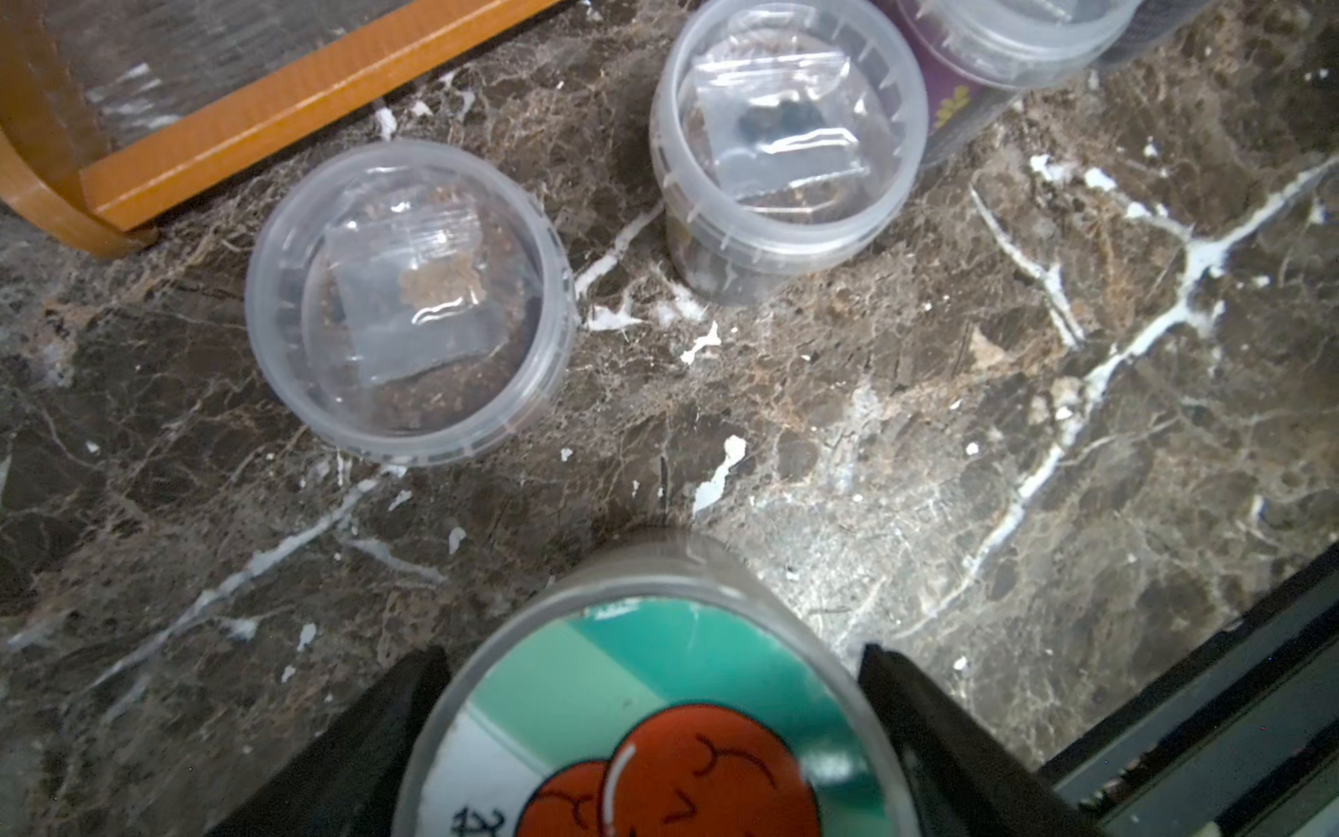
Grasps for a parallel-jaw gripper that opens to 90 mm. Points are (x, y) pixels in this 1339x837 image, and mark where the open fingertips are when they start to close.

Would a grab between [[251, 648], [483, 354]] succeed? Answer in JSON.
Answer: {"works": false, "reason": "finger_hits_object"}

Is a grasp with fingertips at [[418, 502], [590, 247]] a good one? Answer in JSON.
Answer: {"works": true}

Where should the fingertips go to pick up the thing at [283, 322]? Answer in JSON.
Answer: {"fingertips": [[353, 473], [561, 211]]}

